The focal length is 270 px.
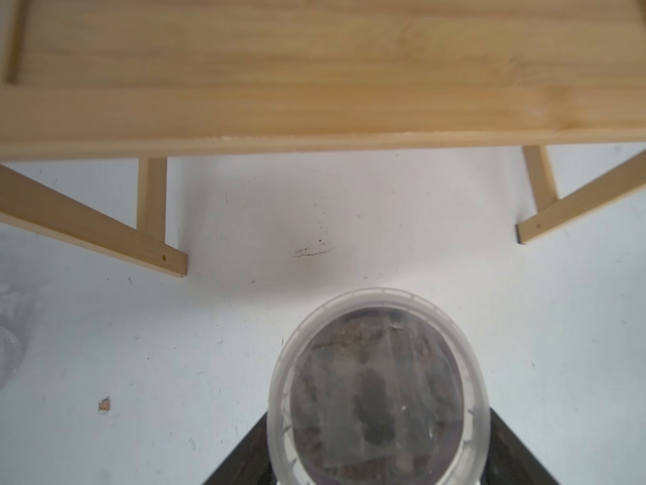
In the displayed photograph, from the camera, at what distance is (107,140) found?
9.5 centimetres

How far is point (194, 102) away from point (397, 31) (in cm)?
7.7

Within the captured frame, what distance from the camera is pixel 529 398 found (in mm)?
214

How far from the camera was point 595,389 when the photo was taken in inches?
8.36

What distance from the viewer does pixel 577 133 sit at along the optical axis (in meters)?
0.092

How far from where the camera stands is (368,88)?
0.320 ft

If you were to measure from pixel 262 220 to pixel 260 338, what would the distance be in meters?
0.100

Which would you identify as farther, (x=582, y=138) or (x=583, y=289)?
(x=583, y=289)

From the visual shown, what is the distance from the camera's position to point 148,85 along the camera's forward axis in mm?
101

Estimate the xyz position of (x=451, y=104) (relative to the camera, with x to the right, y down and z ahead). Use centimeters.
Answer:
(4.7, -4.6, 9.5)

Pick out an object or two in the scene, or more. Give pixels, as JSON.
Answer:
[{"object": "seed container", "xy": [377, 357]}]

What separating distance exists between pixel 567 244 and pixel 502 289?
9.0 centimetres

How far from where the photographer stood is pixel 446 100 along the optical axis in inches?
3.76

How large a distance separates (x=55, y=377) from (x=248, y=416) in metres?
0.150

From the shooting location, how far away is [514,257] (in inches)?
9.73

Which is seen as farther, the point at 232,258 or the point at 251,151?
the point at 232,258

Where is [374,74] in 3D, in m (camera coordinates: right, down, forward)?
(0.020, -0.056, 0.100)

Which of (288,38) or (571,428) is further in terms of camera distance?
(571,428)
